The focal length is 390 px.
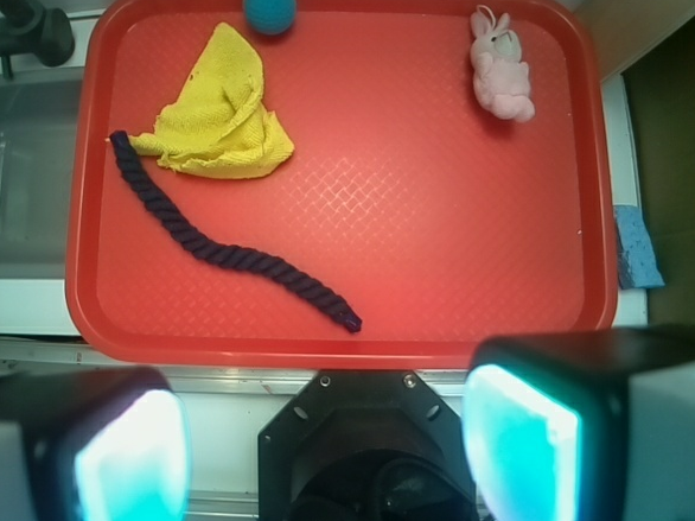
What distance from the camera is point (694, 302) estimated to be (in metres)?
0.270

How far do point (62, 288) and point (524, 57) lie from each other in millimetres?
410

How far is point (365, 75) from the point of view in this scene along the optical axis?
0.989 feet

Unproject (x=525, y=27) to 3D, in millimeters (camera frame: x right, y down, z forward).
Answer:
(149, -193, 315)

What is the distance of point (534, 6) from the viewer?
308 millimetres

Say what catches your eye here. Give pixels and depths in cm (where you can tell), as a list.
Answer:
- pink plush rabbit (501,65): 27.9 cm
- blue rope (222,249)
- yellow cloth (218,113): 27.6 cm
- teal crocheted ball (269,5): 27.3 cm
- red tray (441,239): 29.5 cm

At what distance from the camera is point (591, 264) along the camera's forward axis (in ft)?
0.972

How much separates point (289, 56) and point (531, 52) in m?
0.197

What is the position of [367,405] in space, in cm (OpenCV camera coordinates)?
(1.3, 9.8, 26.5)

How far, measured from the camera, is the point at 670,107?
0.907 ft

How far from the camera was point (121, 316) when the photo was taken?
276 mm

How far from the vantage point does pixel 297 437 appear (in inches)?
10.37

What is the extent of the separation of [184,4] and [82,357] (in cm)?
28.6

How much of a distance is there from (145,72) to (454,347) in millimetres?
315

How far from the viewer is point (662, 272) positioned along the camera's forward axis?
29.5 centimetres
